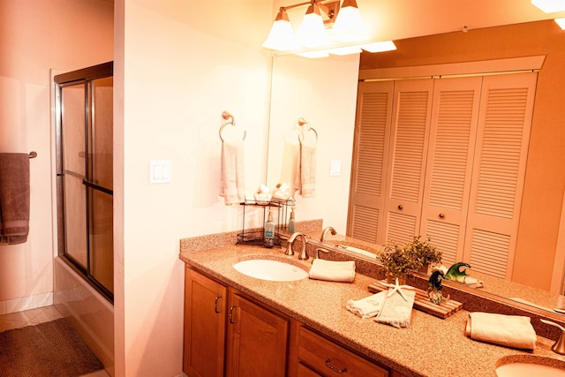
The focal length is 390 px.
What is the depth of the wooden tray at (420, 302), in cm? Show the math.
Edges: (369, 283), (455, 312)
True size ≈ 35.0 cm
Size in the image = √((455 − 369)² + (312 − 283)²) = 91 px
Distance from the camera = focal length × true size / size in the image = 390 × 35.0 / 91 = 150.0 cm
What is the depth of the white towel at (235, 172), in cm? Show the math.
Edges: (233, 141), (233, 204)
True size ≈ 34.6 cm
Size in the image = 204 − 141 = 63 px
Distance from the camera = focal length × true size / size in the image = 390 × 34.6 / 63 = 214.2 cm
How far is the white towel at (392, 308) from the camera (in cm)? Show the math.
Edges: (404, 288), (394, 327)
True size ≈ 14.5 cm
Size in the image = √((404 − 394)² + (327 − 288)²) = 40 px
Distance from the camera = focal length × true size / size in the image = 390 × 14.5 / 40 = 141.4 cm
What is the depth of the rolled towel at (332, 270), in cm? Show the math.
Edges: (309, 269), (355, 272)
True size ≈ 21.3 cm
Size in the image = √((355 − 309)² + (272 − 269)²) = 46 px
Distance from the camera = focal length × true size / size in the image = 390 × 21.3 / 46 = 180.6 cm
